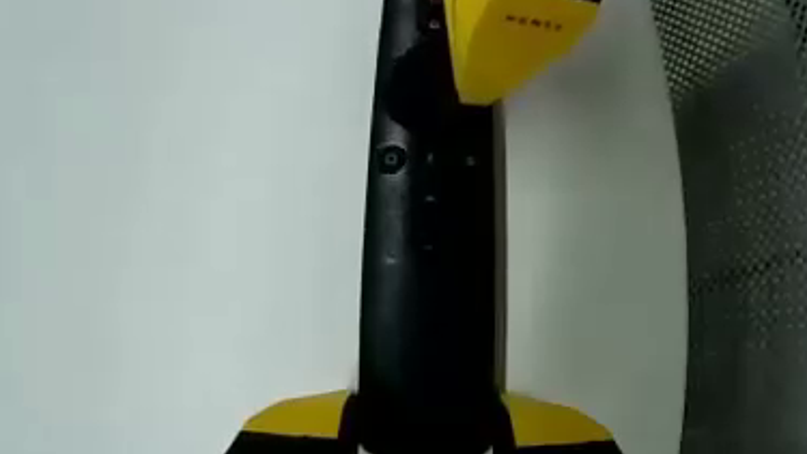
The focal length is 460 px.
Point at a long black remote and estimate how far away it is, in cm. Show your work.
Position in the image: (429, 304)
Opposite edges: (367, 220), (498, 223)
Size in pixels = √((498 − 367)² + (223 − 220)²) = 131 px
Actual size ≈ 3.9 cm
Distance = focal length × actual size ÷ size in pixels = 460 × 3.9 ÷ 131 = 13.7 cm
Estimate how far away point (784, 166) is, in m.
0.142
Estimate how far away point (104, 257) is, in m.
0.137
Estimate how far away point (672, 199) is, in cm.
14.4
